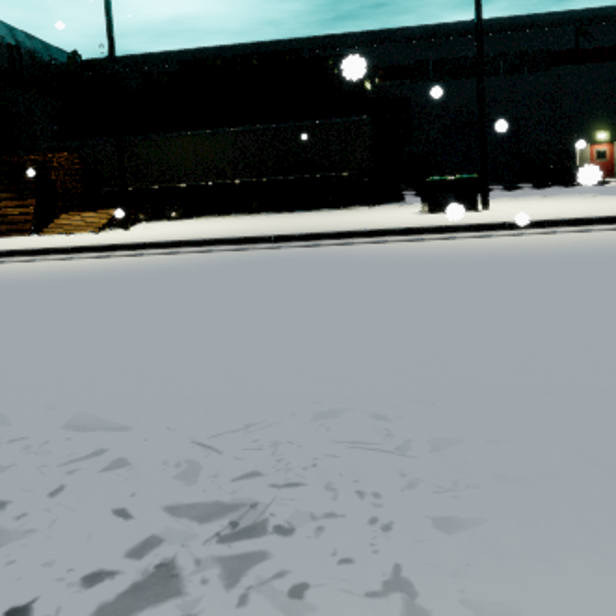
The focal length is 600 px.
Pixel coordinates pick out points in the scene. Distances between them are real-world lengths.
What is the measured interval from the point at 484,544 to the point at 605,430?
1.29m

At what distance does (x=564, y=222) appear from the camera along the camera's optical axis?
12.8 m

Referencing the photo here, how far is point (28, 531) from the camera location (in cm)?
251

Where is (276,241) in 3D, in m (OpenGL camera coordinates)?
(-0.74, 1.54, -13.18)

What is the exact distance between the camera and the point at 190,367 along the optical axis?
4622 millimetres

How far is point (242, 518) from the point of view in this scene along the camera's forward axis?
2575 millimetres

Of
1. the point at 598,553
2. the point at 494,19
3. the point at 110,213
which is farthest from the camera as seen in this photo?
the point at 494,19

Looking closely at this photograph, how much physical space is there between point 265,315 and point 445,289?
2302 mm

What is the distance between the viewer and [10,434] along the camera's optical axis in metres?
3.49

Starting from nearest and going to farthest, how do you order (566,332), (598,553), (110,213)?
(598,553), (566,332), (110,213)

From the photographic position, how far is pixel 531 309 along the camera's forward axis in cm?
597

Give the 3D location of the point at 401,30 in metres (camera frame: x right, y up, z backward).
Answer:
(6.09, 18.40, -38.05)

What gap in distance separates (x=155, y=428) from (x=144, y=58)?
41343 mm

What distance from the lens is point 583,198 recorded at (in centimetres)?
1994

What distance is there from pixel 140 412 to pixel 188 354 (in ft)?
4.13

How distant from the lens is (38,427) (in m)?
3.59

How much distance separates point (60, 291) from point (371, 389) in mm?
6299

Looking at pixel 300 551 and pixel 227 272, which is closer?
pixel 300 551

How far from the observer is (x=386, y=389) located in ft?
13.1

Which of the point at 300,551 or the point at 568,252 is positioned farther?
the point at 568,252

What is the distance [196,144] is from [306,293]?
20.0 metres

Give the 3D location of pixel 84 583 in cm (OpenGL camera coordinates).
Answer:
(-80, -97, -219)

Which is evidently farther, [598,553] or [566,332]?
[566,332]
